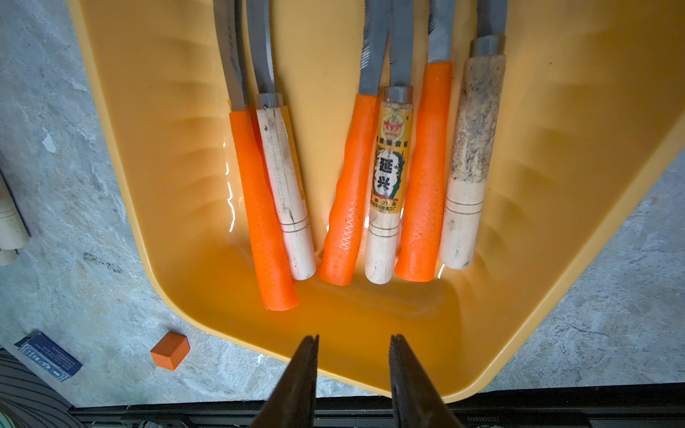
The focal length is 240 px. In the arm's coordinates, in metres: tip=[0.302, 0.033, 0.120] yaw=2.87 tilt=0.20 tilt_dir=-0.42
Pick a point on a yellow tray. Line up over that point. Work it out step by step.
Yellow tray: at (147, 184)
Going straight down, the gripper lands at: (374, 233)
Offset right in the picture ~ -0.142 m
Offset up in the picture ~ 0.036 m
Picture right, in the arm's axes = (cos(yaw), sin(yaw)) = (cos(2.87), sin(2.87)) = (-0.963, 0.268)
Picture up, in the arm's axes = (-sin(yaw), cos(yaw)) = (-0.268, -0.963)
Move = offset right * picture right + offset up * picture up = -0.142 * (-0.963, 0.268) + 0.036 * (-0.268, -0.963) = (0.127, -0.073) m
Goal = tip + move = (0.302, 0.033) + (0.127, -0.073) = (0.429, -0.040) m
Length of the move = sqrt(0.127**2 + (-0.073)**2) = 0.146 m
Lined up already (within 0.02 m)? 0.146 >= 0.02, so no
